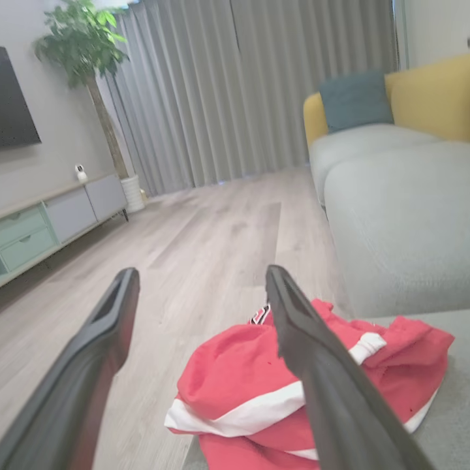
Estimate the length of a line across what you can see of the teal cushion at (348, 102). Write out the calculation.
True span ≈ 43.7 cm
Edges: (325, 107), (386, 96)
Apparent span = √((386 - 325)² + (107 - 96)²) = 62 px
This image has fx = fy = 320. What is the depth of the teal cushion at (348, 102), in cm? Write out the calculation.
Distance from the camera = focal length · true span / apparent span = 320 · 43.7 / 62 = 225.5 cm
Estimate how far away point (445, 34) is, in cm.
198.9
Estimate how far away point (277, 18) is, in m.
3.080
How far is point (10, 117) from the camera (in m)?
2.298
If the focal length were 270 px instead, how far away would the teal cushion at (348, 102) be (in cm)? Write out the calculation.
Distance from the camera = focal length · true span / apparent span = 270 · 43.7 / 62 = 190.3 cm
